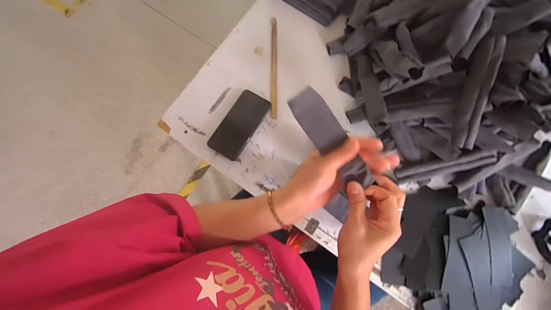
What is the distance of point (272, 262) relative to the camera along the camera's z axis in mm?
373

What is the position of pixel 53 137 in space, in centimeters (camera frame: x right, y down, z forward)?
(-143.0, -11.3, 152.7)

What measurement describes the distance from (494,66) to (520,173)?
26.5 centimetres

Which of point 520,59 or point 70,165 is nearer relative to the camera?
point 520,59

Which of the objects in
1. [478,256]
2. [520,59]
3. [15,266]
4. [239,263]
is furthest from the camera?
[478,256]

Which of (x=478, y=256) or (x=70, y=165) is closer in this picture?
(x=478, y=256)

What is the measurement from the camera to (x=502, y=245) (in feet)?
1.57

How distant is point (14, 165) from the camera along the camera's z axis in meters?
1.43

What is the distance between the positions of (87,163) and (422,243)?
172.4cm

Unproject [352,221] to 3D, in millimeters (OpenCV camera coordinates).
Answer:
(102, 88, 312)

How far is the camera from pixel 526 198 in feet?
1.71

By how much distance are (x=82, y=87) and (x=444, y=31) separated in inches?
79.51

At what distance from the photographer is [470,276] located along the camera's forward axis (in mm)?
469

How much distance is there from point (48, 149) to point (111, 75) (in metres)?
0.60

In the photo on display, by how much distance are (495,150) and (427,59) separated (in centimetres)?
21.1

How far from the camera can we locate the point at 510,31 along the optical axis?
1.280 ft

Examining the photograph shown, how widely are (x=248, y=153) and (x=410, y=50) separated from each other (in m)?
0.40

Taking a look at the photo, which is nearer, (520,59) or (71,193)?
(520,59)

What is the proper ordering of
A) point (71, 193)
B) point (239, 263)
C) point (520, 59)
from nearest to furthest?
point (239, 263)
point (520, 59)
point (71, 193)

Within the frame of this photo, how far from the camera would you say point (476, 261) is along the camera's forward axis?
47.0 centimetres

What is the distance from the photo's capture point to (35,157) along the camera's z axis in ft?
4.80

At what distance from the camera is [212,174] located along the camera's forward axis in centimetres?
131.7

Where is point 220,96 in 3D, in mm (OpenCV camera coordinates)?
(-134, -144, 580)
